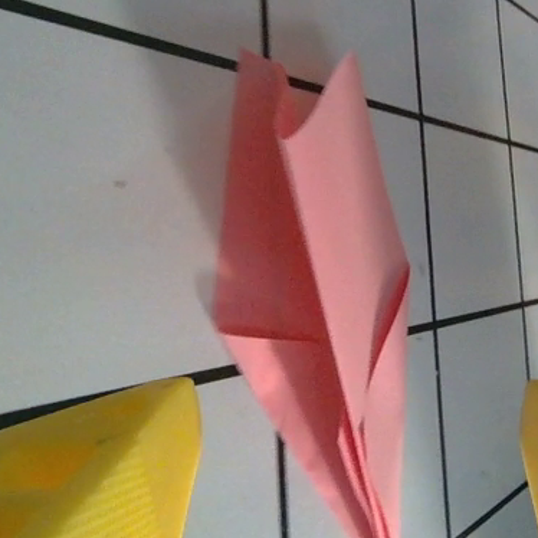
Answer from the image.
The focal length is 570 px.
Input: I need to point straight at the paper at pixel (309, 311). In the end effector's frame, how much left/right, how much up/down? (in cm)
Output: It's 1.7 cm left and 5.7 cm down.
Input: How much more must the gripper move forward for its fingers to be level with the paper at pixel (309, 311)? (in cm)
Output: 10.0 cm in the pointing direction.
